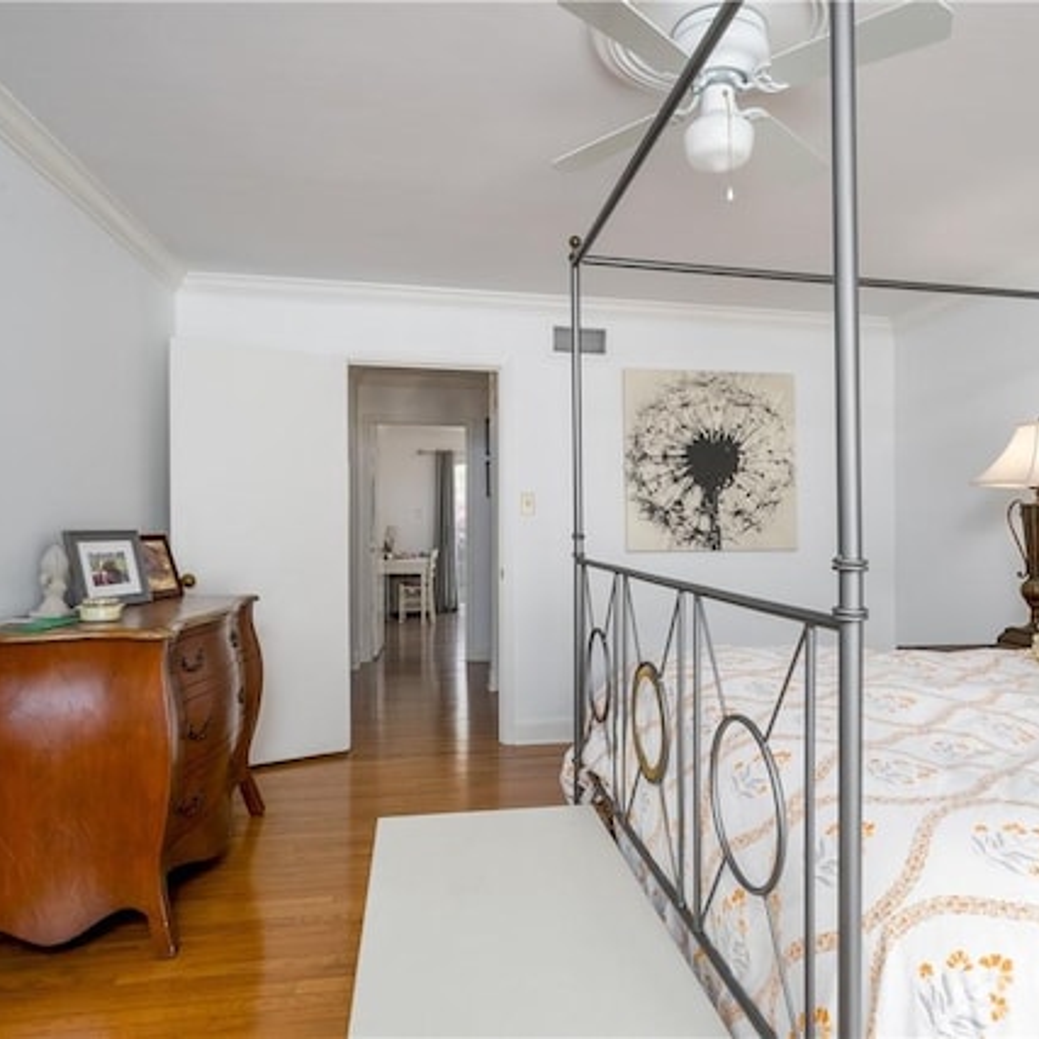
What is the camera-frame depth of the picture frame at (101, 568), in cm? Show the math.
Edges: (67, 568), (145, 568)
True size parallel to the image plane ≈ 26.4 cm
Size in pixels = 145 - 67 = 78 px
Focal length ≈ 750 px
Depth = focal length * true size / size in pixels = 750 * 26.4 / 78 = 253.8 cm
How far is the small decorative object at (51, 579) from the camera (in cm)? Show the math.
Edges: (50, 543), (50, 617)
True size parallel to the image plane ≈ 22.1 cm
Size in pixels = 617 - 543 = 74 px
Depth = focal length * true size / size in pixels = 750 * 22.1 / 74 = 224.0 cm
